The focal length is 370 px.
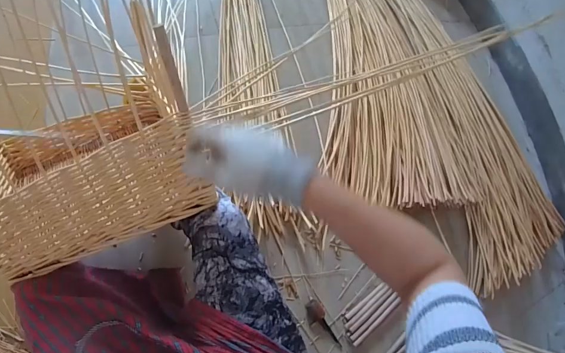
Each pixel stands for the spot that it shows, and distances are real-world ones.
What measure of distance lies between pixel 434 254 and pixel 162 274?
0.715m

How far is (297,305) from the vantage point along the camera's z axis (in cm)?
93.5

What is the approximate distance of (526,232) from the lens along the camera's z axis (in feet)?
3.503

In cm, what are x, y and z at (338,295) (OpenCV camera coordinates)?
(16.2, 32.3, 96.6)

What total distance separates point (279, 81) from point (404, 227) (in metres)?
0.826

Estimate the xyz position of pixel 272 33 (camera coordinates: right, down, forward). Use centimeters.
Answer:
(-1.9, -47.9, 118.1)

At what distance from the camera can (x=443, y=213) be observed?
3.398ft

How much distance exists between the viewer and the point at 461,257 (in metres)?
1.050

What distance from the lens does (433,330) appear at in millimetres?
316

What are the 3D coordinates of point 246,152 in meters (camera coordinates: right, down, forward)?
(-0.040, -0.026, 0.404)

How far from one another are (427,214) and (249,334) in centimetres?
67.0

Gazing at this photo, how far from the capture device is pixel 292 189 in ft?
1.301

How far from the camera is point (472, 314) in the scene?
31.5 centimetres

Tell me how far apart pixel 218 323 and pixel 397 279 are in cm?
29.4

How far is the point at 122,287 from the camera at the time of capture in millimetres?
839

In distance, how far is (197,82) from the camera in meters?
1.064
